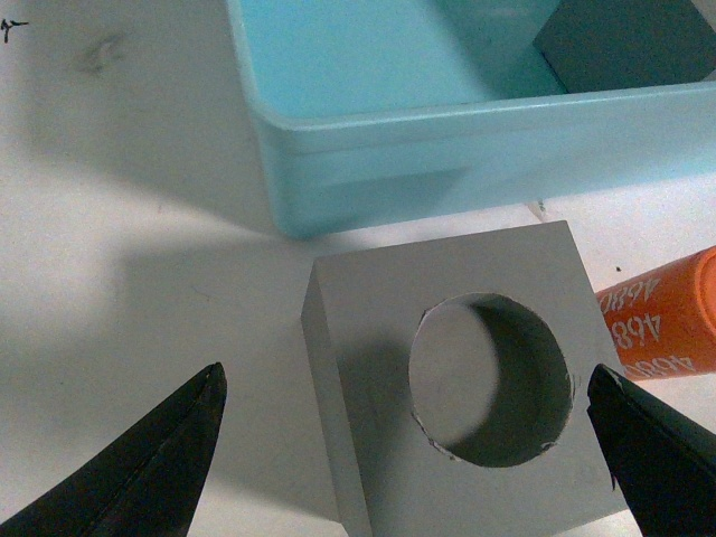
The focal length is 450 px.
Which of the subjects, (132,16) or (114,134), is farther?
(132,16)

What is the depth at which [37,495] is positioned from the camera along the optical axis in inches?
6.59

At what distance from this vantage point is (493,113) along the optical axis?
130 mm

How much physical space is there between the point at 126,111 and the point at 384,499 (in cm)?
21.8

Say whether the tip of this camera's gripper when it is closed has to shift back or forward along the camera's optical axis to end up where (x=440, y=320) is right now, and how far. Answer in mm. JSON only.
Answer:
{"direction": "forward", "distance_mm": 31}

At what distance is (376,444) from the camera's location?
11.7 cm

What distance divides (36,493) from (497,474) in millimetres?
169

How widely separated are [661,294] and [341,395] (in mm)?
128

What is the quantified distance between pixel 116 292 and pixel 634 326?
218mm

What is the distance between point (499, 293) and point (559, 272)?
2.7 centimetres

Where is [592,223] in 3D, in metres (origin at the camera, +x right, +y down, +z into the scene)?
(0.132, -0.029, 0.251)

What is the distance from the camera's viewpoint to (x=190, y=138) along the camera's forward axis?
22.6cm

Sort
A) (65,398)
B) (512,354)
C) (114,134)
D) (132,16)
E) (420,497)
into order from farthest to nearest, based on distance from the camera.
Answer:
(132,16)
(114,134)
(65,398)
(512,354)
(420,497)

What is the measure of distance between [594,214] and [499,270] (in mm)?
149

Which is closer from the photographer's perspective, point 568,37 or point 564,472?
point 564,472

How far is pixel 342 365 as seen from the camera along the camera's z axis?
0.122 metres

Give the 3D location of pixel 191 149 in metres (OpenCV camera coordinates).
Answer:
(-0.084, -0.063, 0.224)

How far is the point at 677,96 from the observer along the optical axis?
0.486 feet

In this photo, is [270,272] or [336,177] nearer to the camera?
[336,177]

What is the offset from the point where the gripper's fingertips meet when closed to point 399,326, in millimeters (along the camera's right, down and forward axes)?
(3, -7, 26)

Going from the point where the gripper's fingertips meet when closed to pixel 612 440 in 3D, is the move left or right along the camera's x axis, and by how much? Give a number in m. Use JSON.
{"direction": "right", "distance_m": 0.043}

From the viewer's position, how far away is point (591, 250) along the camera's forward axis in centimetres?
24.4

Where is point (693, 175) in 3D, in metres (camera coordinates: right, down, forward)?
(0.206, -0.061, 0.271)

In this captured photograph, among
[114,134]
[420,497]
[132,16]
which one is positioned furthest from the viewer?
[132,16]

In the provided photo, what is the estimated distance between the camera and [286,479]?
18.3 cm

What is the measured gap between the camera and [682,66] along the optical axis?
0.208 metres

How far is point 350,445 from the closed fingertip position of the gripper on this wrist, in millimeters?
34
